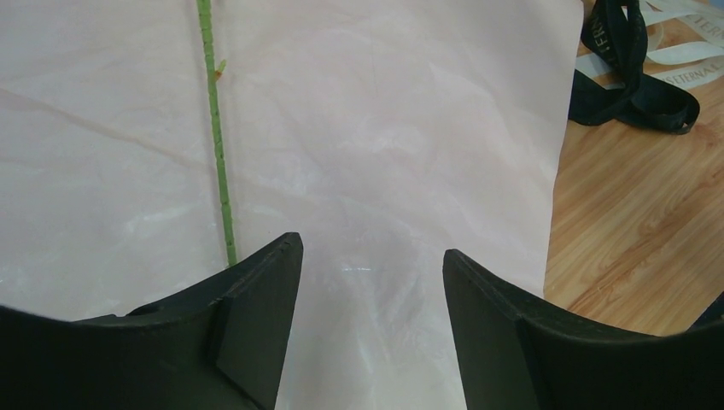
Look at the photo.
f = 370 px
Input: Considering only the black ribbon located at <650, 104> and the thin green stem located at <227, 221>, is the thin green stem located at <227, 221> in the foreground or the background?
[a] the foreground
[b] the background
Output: a
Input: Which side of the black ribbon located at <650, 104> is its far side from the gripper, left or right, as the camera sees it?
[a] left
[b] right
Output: b
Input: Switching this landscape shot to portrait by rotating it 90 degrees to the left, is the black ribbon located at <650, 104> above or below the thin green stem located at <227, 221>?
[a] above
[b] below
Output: a
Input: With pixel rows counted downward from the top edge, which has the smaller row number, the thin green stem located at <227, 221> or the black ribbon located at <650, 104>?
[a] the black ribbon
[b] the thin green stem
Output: a
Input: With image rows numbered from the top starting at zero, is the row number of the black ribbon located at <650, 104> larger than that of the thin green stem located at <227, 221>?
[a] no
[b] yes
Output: a
